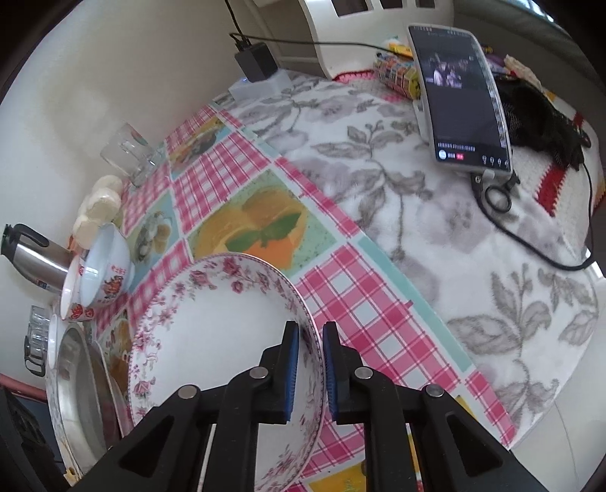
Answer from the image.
Question: the point at (178, 246) vs the point at (152, 179), which is further away
Answer: point at (152, 179)

Question: Find the distance between the point at (458, 146) and the camera. Answer in metres.
Answer: 0.134

Question: Can you tell how far the point at (229, 107) is from the camera in metres?
Answer: 0.335

Question: Compared with the point at (261, 269), is the point at (434, 323) closer to the camera? True or false?
Answer: true

Question: What's the range from the camera to the point at (256, 91) in metres?
Answer: 0.305

Question: How long would a straight line from the point at (458, 146) to the point at (256, 91) be in metres?
Answer: 0.334

Question: I need the actual distance from the point at (434, 323) to the point at (261, 269), not the on-screen one. Answer in metres.
Answer: 0.116

